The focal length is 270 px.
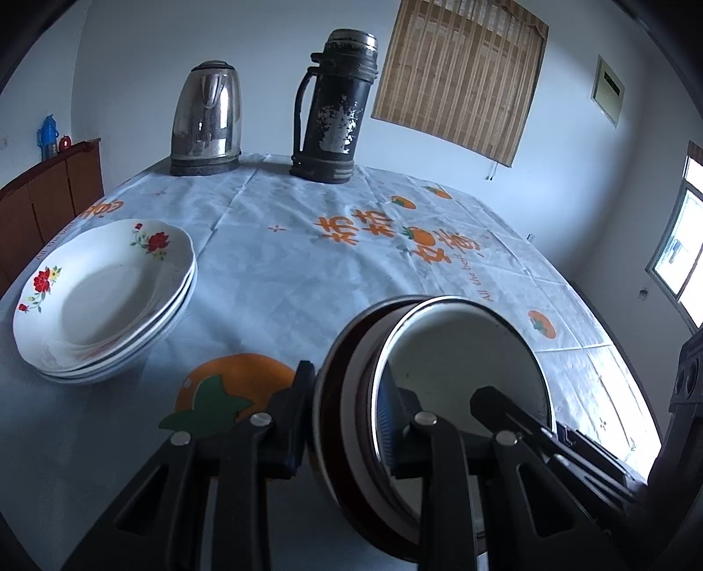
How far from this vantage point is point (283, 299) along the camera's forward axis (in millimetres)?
227

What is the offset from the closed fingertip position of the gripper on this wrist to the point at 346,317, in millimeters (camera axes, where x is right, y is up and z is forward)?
(2, 20, 96)

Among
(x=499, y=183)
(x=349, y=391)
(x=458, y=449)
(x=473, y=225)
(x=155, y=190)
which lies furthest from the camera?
(x=499, y=183)

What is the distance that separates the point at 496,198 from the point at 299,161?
6.578 ft

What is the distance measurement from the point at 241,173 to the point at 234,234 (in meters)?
0.261

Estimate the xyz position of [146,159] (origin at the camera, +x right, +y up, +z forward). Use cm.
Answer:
(-150.7, 107.9, 142.1)

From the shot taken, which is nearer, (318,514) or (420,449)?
(420,449)

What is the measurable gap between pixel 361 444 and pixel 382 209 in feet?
1.387

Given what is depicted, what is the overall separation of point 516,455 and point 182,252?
23.4 centimetres

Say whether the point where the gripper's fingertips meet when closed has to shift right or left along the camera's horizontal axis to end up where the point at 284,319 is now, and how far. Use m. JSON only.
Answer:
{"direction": "left", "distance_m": 0.047}

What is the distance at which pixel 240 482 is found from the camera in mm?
51

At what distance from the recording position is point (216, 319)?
19.4 centimetres

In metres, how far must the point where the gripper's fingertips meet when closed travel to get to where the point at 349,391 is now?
0.048

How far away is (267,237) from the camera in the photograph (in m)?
0.297

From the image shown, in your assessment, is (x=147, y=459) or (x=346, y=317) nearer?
(x=147, y=459)

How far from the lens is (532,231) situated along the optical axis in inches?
80.60

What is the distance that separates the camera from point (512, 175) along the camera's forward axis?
171.1cm

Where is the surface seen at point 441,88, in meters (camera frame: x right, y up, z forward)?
(0.665, 1.443, 1.308)

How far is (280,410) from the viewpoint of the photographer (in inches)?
3.27

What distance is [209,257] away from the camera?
0.250 meters

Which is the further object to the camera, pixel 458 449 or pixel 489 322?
pixel 489 322

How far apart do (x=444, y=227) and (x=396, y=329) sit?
410mm

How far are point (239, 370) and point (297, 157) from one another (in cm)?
46.2

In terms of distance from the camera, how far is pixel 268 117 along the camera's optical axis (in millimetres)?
1395

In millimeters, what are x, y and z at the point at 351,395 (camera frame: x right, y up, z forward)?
(3, -30, 82)

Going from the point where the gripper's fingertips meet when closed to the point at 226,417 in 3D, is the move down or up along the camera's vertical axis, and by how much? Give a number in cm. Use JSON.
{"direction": "down", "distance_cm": 3.5}

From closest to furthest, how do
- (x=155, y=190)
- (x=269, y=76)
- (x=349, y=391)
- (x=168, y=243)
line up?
(x=349, y=391) → (x=168, y=243) → (x=155, y=190) → (x=269, y=76)
